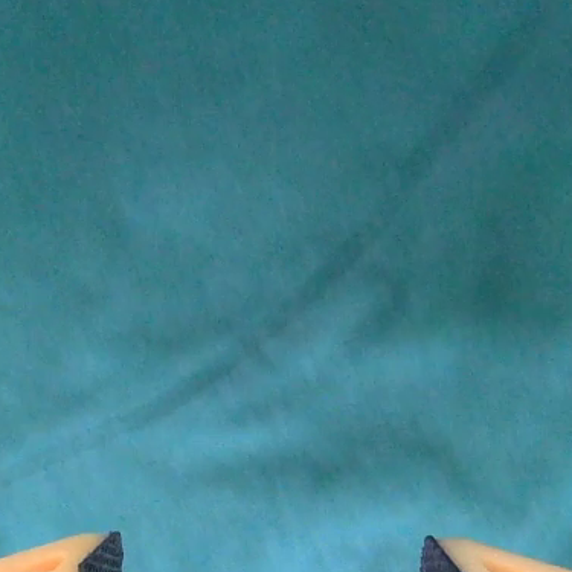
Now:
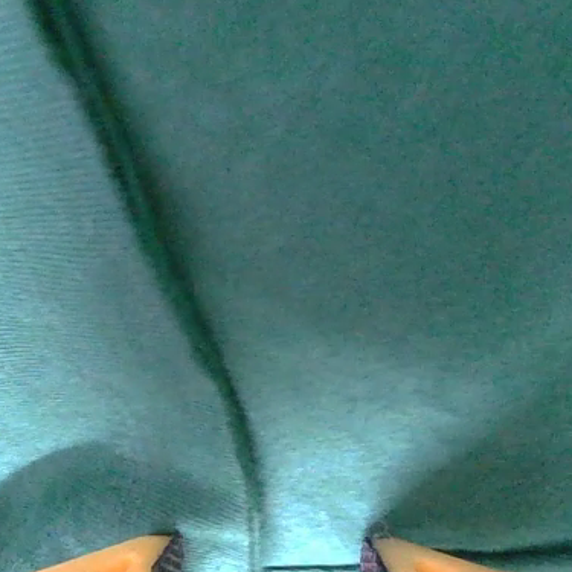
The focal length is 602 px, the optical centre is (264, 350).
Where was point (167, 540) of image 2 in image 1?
on the gripper
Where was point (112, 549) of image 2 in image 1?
on the gripper
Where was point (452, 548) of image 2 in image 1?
on the gripper
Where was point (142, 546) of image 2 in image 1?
on the gripper
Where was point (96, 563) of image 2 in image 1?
on the gripper
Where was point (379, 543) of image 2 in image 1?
on the gripper
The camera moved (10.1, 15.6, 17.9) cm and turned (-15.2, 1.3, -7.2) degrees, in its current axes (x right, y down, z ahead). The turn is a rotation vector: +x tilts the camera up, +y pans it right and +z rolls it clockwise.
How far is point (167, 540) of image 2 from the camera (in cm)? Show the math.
Same point in image 1: it moves with the camera, so can't triangulate
Depth ≈ 8.7 cm
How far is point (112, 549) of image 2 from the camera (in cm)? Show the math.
Same point in image 1: it moves with the camera, so can't triangulate
Depth ≈ 8.3 cm
